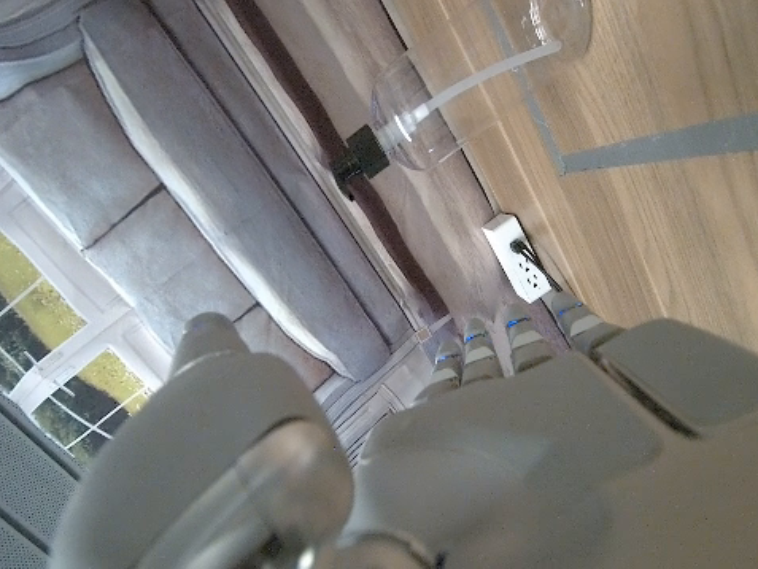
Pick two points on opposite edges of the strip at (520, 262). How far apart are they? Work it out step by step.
Physical size ≈ 14.8 cm
Edge pixels: (495, 216), (539, 296)
Apparent size = √((539 - 495)² + (296 - 216)²) = 91 px
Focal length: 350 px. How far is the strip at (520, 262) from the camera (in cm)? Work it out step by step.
Distance from the camera = focal length × physical size / apparent size = 350 × 14.8 / 91 = 56.9 cm
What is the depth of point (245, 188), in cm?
50.0
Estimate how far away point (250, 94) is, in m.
0.489
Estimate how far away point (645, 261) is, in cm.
31.6
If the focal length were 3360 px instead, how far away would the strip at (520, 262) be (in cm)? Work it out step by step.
Distance from the camera = focal length × physical size / apparent size = 3360 × 14.8 / 91 = 546.5 cm
